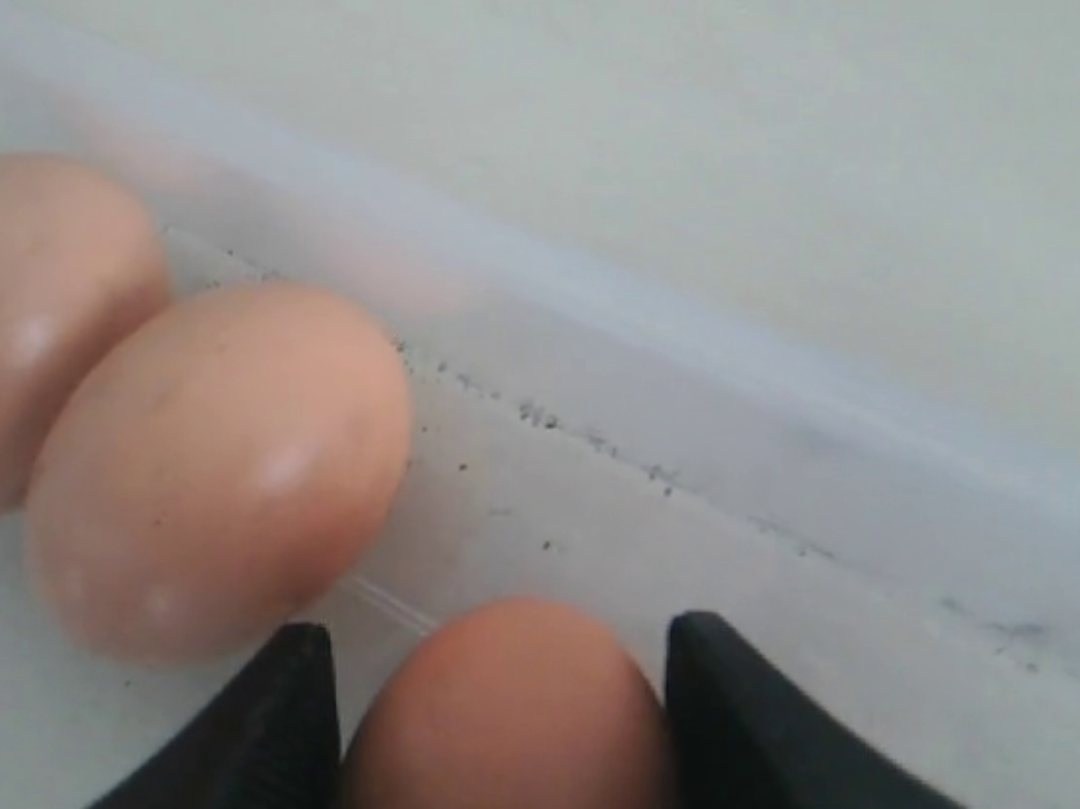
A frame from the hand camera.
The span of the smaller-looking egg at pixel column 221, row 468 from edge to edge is 55 mm.
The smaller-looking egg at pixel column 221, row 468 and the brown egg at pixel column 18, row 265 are 44 mm apart.
